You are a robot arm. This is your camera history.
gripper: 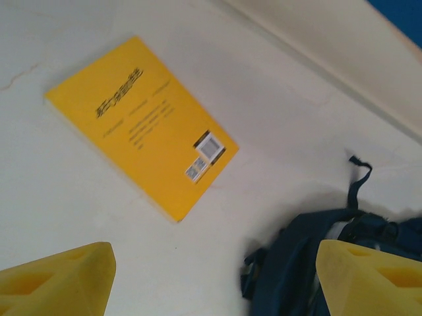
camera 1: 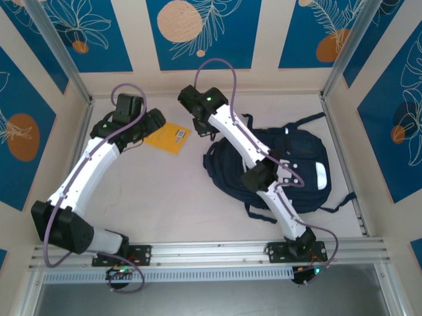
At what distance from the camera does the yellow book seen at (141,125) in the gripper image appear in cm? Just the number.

31.8

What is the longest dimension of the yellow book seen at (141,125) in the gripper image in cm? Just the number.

20.8

